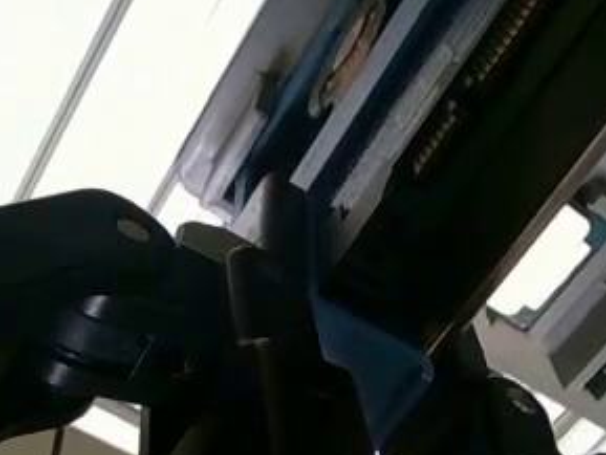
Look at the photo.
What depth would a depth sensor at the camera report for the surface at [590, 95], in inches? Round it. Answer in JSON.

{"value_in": 5}

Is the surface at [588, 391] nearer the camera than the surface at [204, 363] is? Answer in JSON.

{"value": false}

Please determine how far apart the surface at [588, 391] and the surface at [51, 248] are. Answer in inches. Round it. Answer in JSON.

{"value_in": 9}

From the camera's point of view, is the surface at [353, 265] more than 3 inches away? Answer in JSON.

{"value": true}

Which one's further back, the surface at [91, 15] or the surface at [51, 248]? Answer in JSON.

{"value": "surface at [91, 15]"}

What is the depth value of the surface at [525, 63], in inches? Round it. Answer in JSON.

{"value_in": 5}

